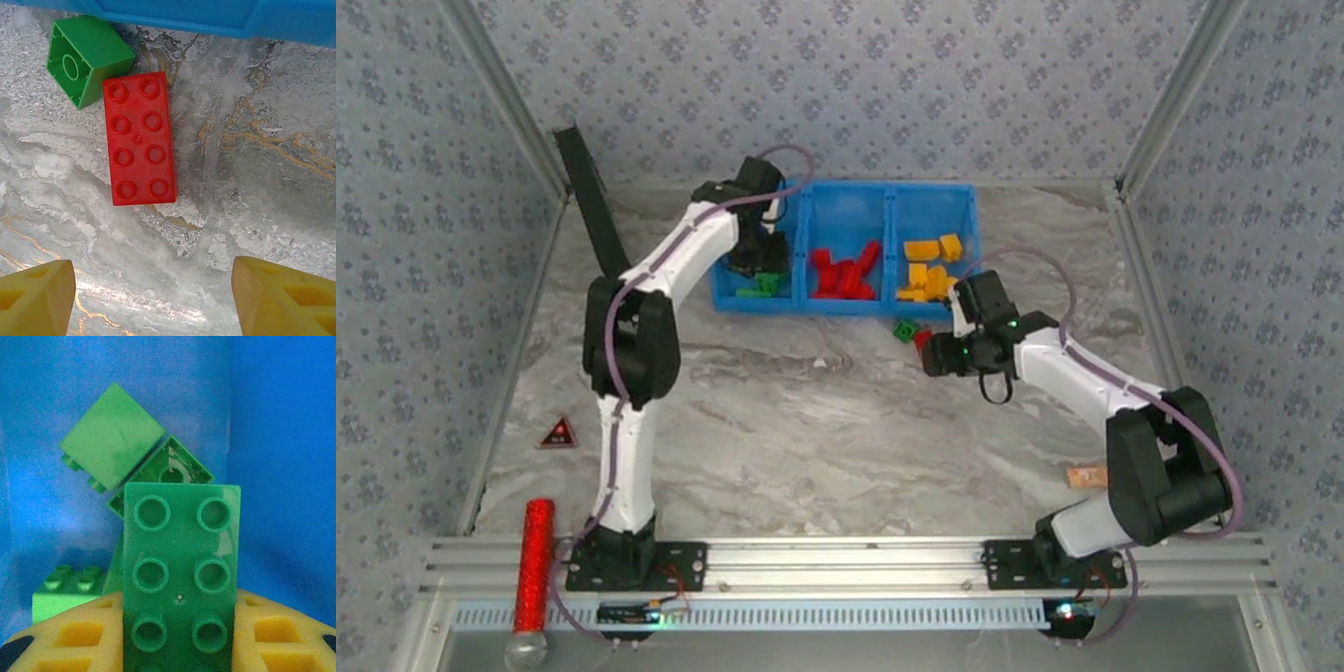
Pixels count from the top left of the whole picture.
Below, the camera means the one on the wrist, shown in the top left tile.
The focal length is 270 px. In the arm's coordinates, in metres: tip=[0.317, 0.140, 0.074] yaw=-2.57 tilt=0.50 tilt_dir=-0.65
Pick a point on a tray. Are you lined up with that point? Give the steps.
Tray: pixel (206, 17)
Spot straight below the gripper: (173, 235)
Offset right in the picture ≈ 0.020 m
Offset up in the picture ≈ 0.098 m
Picture right, in the arm's axes = (cos(yaw), sin(yaw)) = (cos(-2.57), sin(-2.57)) = (-0.841, -0.541)
Picture up, in the arm's axes = (-sin(yaw), cos(yaw)) = (0.541, -0.841)
Move = offset right × picture right + offset up × picture up = 0.020 × (-0.841, -0.541) + 0.098 × (0.541, -0.841) = (0.036, -0.093) m
Goal = tip + move = (0.317, 0.140) + (0.036, -0.093) = (0.353, 0.047) m
Distance to move = √(0.036² + (-0.093)²) = 0.100 m
Lined up (within 0.02 m)? 0.100 ≥ 0.02, so no
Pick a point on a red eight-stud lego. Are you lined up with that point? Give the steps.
Red eight-stud lego: pixel (138, 148)
Spot straight below the gripper: (173, 235)
Offset right in the picture ≈ -0.014 m
Offset up in the picture ≈ 0.047 m
Picture right, in the arm's axes = (cos(yaw), sin(yaw)) = (cos(-2.57), sin(-2.57)) = (-0.841, -0.541)
Picture up, in the arm's axes = (-sin(yaw), cos(yaw)) = (0.541, -0.841)
Move = offset right × picture right + offset up × picture up = -0.014 × (-0.841, -0.541) + 0.047 × (0.541, -0.841) = (0.037, -0.032) m
Goal = tip + move = (0.317, 0.140) + (0.037, -0.032) = (0.354, 0.108) m
Distance to move = √(0.037² + (-0.032)²) = 0.049 m
Lined up (within 0.02 m)? 0.049 ≥ 0.02, so no
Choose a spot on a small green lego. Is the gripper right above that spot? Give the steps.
Small green lego: pixel (88, 59)
Spot straight below the gripper: (173, 235)
Offset right in the picture ≈ -0.033 m
Offset up in the picture ≈ 0.087 m
Picture right, in the arm's axes = (cos(yaw), sin(yaw)) = (cos(-2.57), sin(-2.57)) = (-0.841, -0.541)
Picture up, in the arm's axes = (-sin(yaw), cos(yaw)) = (0.541, -0.841)
Move = offset right × picture right + offset up × picture up = -0.033 × (-0.841, -0.541) + 0.087 × (0.541, -0.841) = (0.075, -0.055) m
Goal = tip + move = (0.317, 0.140) + (0.075, -0.055) = (0.392, 0.085) m
Distance to move = √(0.075² + (-0.055)²) = 0.093 m
Lined up (within 0.02 m)? 0.093 ≥ 0.02, so no
